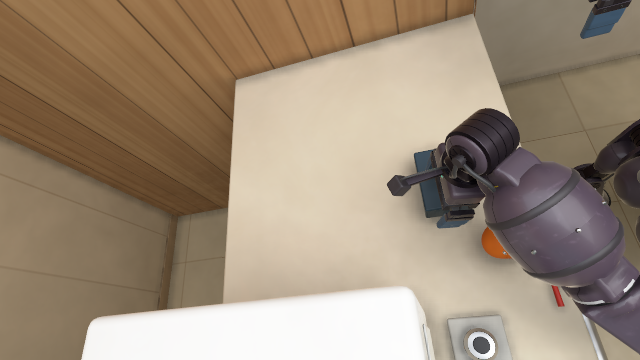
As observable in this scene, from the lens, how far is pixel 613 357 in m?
1.215

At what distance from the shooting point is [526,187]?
0.404 meters

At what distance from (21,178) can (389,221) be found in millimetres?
1350

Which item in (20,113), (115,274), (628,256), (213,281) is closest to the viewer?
(20,113)

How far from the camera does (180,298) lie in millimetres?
1820

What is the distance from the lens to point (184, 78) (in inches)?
40.24

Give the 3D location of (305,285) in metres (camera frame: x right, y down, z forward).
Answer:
(-0.030, 0.221, 0.726)

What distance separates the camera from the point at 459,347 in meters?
0.590

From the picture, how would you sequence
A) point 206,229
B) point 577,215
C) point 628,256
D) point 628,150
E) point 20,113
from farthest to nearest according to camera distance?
point 206,229 > point 628,256 > point 20,113 > point 628,150 > point 577,215

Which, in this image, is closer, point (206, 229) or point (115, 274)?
point (115, 274)

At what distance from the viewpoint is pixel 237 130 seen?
958mm

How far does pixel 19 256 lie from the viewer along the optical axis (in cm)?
121.0

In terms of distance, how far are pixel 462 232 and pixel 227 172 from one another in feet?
3.761

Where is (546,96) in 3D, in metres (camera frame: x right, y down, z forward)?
(1.090, -0.402, 1.663)

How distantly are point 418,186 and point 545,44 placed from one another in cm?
126.5

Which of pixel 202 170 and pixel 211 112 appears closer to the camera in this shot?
pixel 211 112

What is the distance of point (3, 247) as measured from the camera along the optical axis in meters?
1.169

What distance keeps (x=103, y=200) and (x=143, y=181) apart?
0.193 m

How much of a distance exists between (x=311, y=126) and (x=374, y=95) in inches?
6.94

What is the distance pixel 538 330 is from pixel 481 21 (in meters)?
1.238

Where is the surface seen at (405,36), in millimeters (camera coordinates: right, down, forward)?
(226, -379, 913)

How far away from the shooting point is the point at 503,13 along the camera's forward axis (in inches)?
53.63

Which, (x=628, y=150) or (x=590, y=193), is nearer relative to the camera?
(x=590, y=193)
